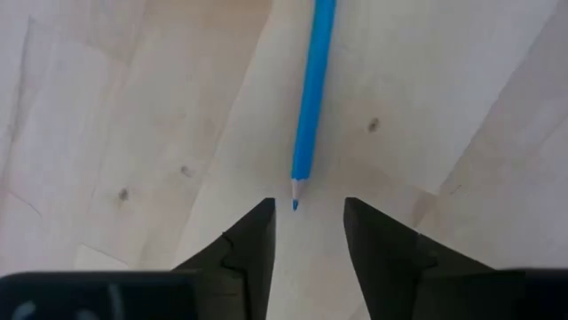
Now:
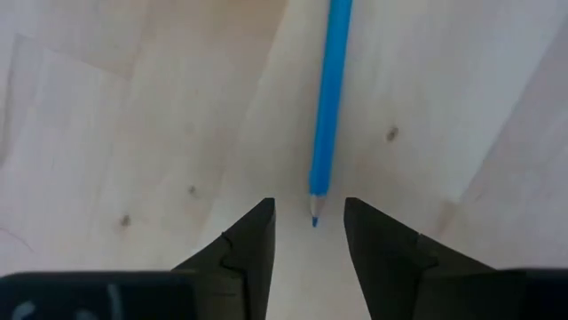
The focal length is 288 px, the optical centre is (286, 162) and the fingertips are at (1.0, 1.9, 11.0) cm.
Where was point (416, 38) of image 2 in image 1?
[399, 37]
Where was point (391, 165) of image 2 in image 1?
[372, 156]
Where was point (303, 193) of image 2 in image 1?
[286, 178]
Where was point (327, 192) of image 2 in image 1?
[308, 178]
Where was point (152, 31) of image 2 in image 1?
[150, 23]
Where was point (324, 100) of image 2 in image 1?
[307, 93]
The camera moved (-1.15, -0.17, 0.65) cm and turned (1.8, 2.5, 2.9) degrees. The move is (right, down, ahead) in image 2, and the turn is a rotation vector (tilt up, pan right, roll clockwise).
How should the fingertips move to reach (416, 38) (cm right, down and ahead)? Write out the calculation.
Match in image 1: (399, 37)
Lens distortion: small
With the camera's turn undone = (399, 37) rotated by (-1.8, -2.5, -2.9) degrees = (377, 44)
Shift in x = 377 - 416 = -39 px
Pixels from centre = 377 - 286 = 91 px
Depth = (focal length * move right - pixels from centre * move ahead) / shift = (288 * (-1.15) - 91 * 0.65) / (-39) = (-331.2 - 59.15) / (-39) = -390.35 / (-39) = 10.0 cm
Right of the camera = (x - centre x) * depth / focal length = (416 - 286) * 10.0 / 288 = 4.5 cm
Down from the camera = (y - centre y) * depth / focal length = (38 - 162) * 10.0 / 288 = -4.3 cm
Offset = (right, down, depth) - fingertips = (4.5, -4.3, 10.0) - (1.0, 1.9, 11.0) = (3.5, -6.2, -1.0) cm
Between the fingers? no
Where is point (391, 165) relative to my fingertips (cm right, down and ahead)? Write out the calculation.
Match in image 1: (372, 156)
Lens distortion: small
With the camera's turn undone = (372, 156) rotated by (-1.8, -2.5, -2.9) degrees = (358, 161)
Shift in x = 358 - 391 = -33 px
Pixels from centre = 358 - 286 = 72 px
Depth = (focal length * move right - pixels from centre * move ahead) / shift = (288 * (-1.15) - 72 * 0.65) / (-33) = (-331.2 - 46.8) / (-33) = -378 / (-33) = 11.5 cm
Right of the camera = (x - centre x) * depth / focal length = (391 - 286) * 11.5 / 288 = 4.2 cm
Down from the camera = (y - centre y) * depth / focal length = (165 - 162) * 11.5 / 288 = 0.1 cm
Offset = (right, down, depth) - fingertips = (4.2, 0.1, 11.5) - (1.0, 1.9, 11.0) = (3.2, -1.8, 0.5) cm
Between the fingers? maybe
